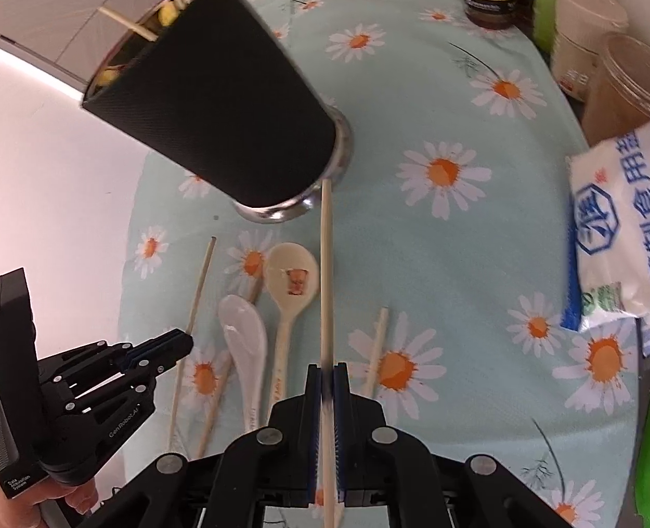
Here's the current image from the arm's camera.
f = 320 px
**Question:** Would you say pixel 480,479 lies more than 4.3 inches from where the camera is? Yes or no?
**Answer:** No

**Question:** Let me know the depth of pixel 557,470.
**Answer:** 4.8 inches from the camera.

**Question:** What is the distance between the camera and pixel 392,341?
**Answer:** Roughly 7.3 inches.

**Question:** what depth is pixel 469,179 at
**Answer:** 7.5 inches, roughly.

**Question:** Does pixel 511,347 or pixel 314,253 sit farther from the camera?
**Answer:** Pixel 314,253 lies farther out.

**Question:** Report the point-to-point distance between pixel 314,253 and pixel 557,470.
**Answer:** Around 8.6 inches.

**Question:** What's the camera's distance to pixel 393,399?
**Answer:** Estimated at 6.9 inches.

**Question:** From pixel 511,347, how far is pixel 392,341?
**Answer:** Around 2.9 inches.

